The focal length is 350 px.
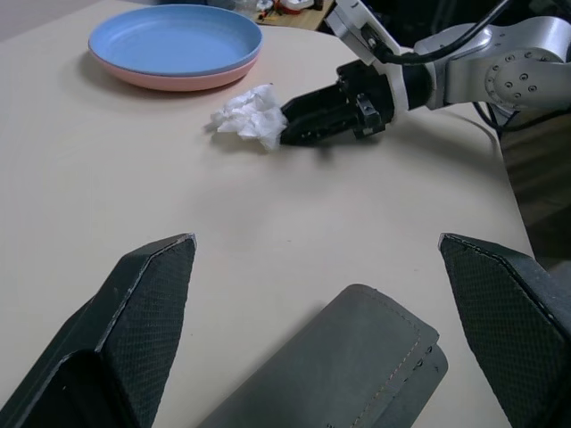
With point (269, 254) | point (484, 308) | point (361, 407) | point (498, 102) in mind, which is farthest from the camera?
point (498, 102)

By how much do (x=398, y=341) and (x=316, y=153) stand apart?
19.5 cm

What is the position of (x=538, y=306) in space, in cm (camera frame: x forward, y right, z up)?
(6.2, 4.6, -1.6)

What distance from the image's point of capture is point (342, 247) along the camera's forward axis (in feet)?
0.798

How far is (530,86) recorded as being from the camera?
28.1 cm

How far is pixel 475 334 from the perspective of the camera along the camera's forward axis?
84 millimetres

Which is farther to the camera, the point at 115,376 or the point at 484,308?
the point at 484,308

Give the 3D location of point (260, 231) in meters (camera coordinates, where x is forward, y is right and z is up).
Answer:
(0.249, -0.017, -0.011)

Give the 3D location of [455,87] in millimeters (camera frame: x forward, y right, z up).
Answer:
(310, 152, 114)

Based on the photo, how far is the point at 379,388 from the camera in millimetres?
146

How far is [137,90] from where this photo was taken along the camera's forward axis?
374mm

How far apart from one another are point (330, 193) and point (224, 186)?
0.084 metres

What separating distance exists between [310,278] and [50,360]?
0.176m

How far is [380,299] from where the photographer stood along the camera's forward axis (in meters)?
0.181

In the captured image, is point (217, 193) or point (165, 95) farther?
point (165, 95)

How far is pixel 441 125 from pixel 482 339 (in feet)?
1.124

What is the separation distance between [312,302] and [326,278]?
0.020 m

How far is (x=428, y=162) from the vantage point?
0.323 meters

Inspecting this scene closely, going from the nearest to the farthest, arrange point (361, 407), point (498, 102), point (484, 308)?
point (484, 308)
point (361, 407)
point (498, 102)

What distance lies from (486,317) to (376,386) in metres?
0.083

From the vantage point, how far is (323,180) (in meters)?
0.294

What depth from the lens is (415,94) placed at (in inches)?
12.09

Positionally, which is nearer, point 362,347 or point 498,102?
point 362,347
